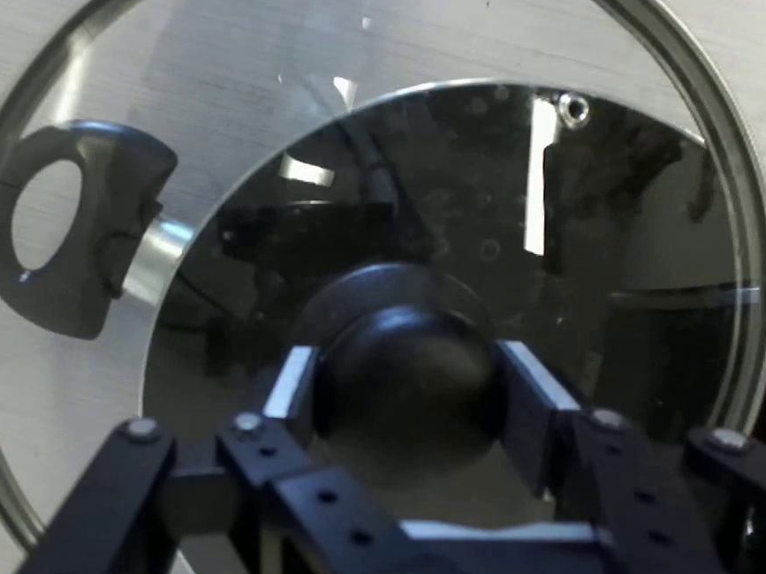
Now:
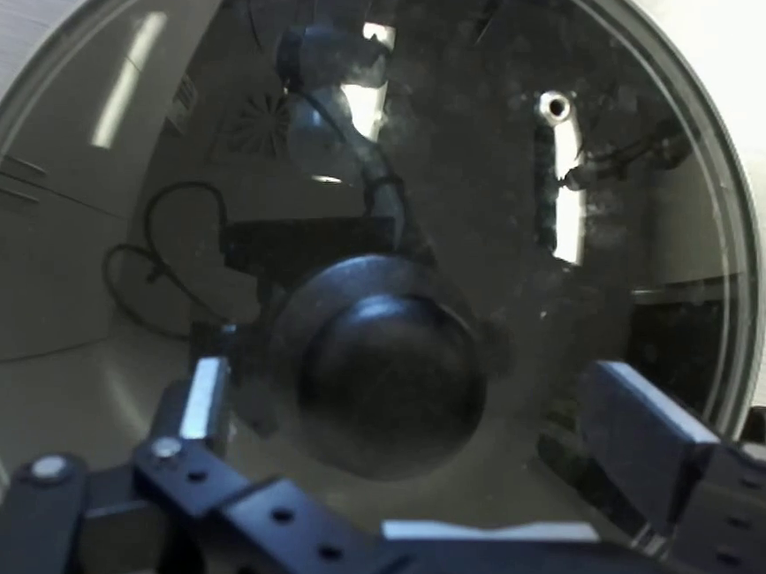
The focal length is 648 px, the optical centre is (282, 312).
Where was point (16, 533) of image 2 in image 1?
on the gripper
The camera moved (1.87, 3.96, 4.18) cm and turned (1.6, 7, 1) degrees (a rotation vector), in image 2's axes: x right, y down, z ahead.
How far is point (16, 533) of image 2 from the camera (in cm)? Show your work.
Same point in image 1: it moves with the camera, so can't triangulate
Estimated depth: about 9.2 cm
